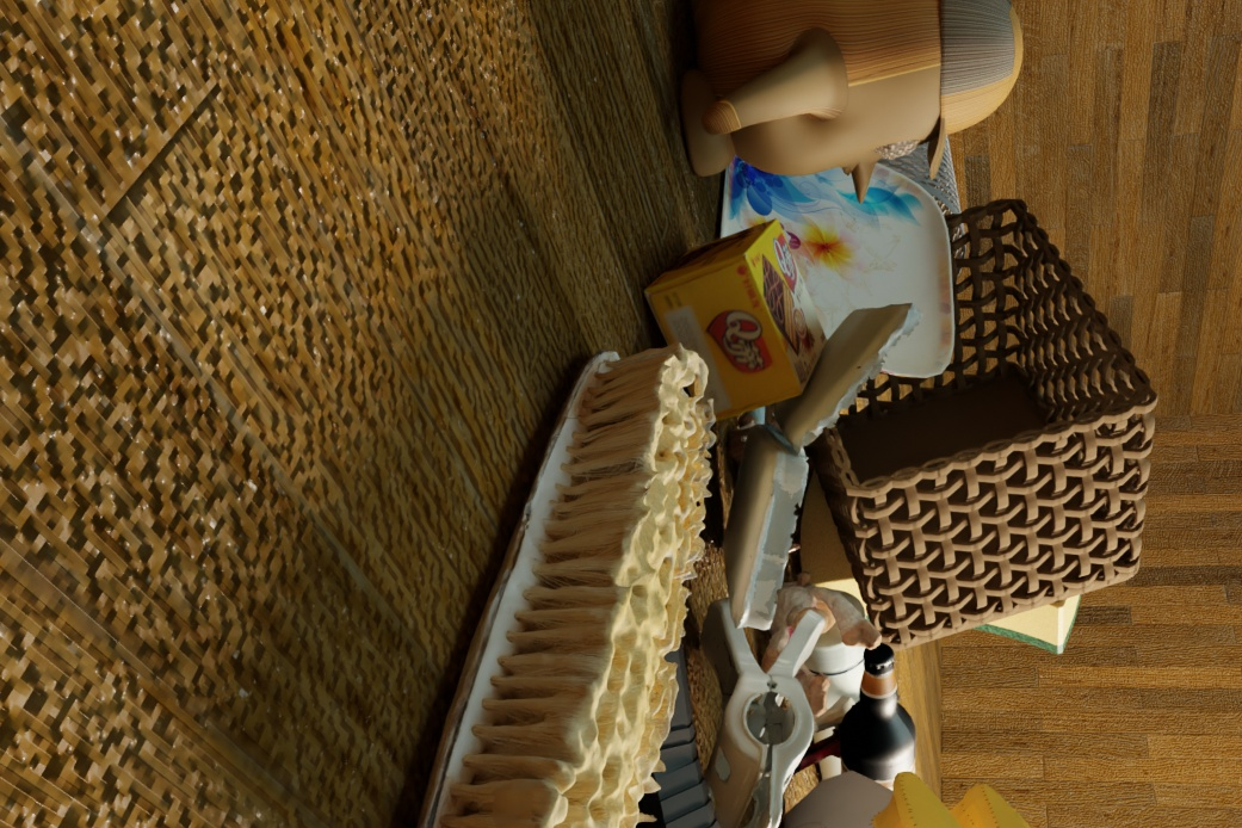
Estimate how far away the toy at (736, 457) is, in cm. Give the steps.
Opposite edges: (724, 440), (800, 539)
Actual span parallel to the image plane ≈ 8.6 cm
Span in the image = sqrt((800 - 724)^2 + (539 - 440)^2) = 125 px
Focal length ≈ 1090 px
Depth = focal length * actual span / span in the image = 1090 * 8.6 / 125 = 75.0 cm
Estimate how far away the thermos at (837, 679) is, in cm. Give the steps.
Opposite edges: (843, 580), (825, 778)
Actual span parallel to the image plane ≈ 17.6 cm
Span in the image = sqrt((843 - 825)^2 + (778 - 580)^2) = 199 px
Depth = focal length * actual span / span in the image = 1090 * 17.6 / 199 = 96.4 cm
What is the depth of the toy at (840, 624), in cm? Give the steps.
Opposite edges: (831, 589), (765, 670)
Actual span parallel to the image plane ≈ 7.9 cm
Span in the image = sqrt((831 - 765)^2 + (670 - 589)^2) = 104 px
Depth = focal length * actual span / span in the image = 1090 * 7.9 / 104 = 82.8 cm
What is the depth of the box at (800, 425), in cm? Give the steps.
Opposite edges: (896, 305), (738, 628)
Actual span parallel to the image plane ≈ 20.3 cm
Span in the image = sqrt((896 - 738)^2 + (628 - 305)^2) = 360 px
Depth = focal length * actual span / span in the image = 1090 * 20.3 / 360 = 61.5 cm
